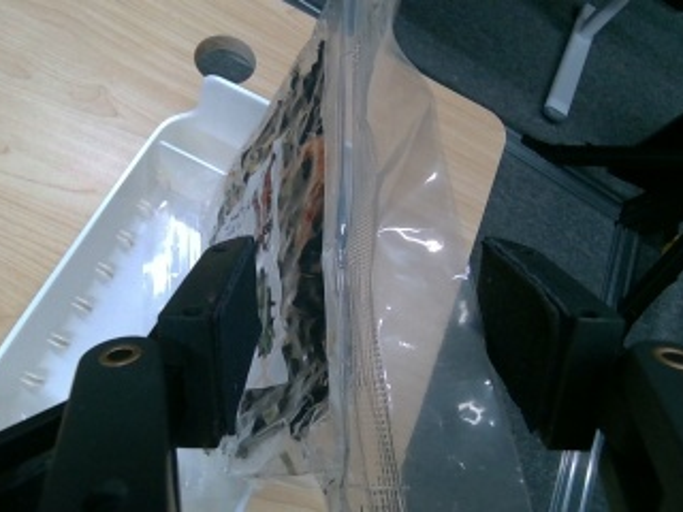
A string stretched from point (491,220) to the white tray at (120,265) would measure 38.7 inches.
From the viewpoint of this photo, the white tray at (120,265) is 11.9 inches away.
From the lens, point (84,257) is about 10.5 inches away.
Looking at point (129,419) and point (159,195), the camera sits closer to point (129,419).
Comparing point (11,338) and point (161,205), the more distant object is point (161,205).
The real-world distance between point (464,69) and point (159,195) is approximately 44.6 inches.
